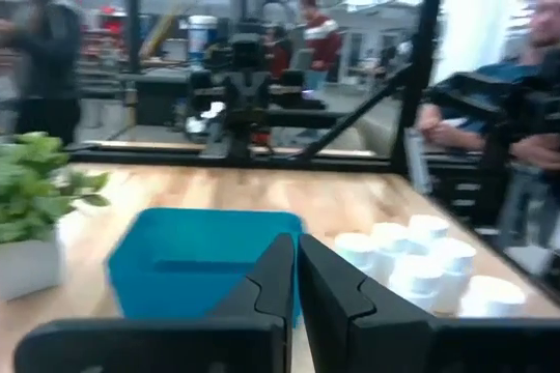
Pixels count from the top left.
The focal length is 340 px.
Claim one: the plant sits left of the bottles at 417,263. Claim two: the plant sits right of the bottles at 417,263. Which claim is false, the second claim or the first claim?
the second claim
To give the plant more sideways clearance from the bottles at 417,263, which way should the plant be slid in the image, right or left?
left
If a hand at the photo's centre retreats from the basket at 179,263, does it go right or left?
right
